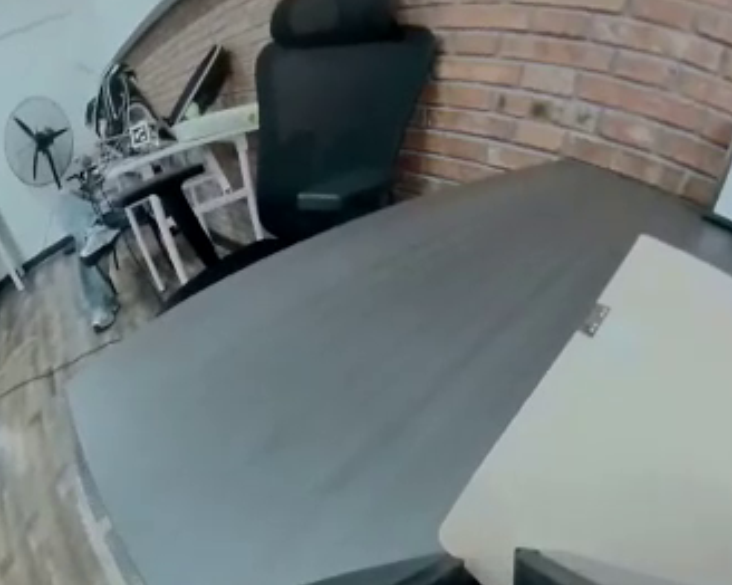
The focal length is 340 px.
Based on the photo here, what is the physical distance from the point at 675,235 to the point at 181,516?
0.517 m

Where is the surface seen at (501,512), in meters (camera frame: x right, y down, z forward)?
(0.045, 0.078, 0.095)

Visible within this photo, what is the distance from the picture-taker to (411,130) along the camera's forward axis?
900 mm

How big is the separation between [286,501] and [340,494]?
0.022 m

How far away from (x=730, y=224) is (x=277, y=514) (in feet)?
2.241

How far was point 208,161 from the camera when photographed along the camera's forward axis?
1.346 meters

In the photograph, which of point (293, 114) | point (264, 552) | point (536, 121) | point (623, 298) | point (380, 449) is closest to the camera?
point (264, 552)

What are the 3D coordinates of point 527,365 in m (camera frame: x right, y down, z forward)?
(0.082, 0.035, 0.157)

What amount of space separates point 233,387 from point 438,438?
10.9 centimetres

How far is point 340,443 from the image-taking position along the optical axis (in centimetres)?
13.7

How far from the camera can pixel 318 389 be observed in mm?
164

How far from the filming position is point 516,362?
6.28 inches

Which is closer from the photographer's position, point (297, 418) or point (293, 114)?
point (297, 418)

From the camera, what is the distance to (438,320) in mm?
197

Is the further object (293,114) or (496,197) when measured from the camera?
(293,114)

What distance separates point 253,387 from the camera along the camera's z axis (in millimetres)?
172

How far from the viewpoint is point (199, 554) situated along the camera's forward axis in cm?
10.4

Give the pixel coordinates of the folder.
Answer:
(726, 440)
